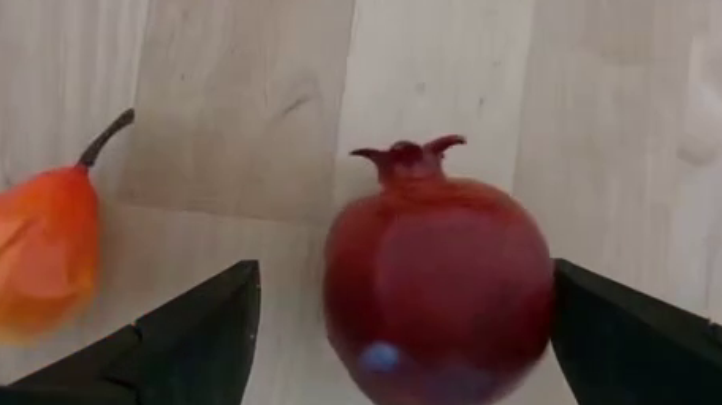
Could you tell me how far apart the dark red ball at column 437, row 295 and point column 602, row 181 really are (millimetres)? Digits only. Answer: 77
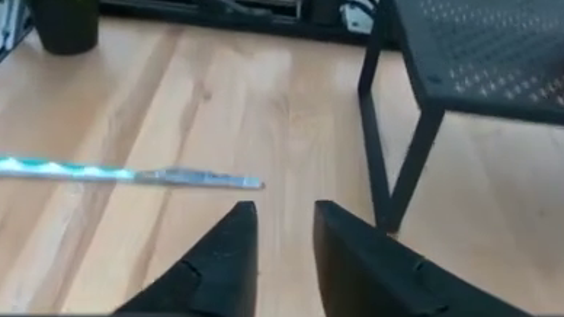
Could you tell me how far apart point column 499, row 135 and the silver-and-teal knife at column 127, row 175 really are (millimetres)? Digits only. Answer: 378
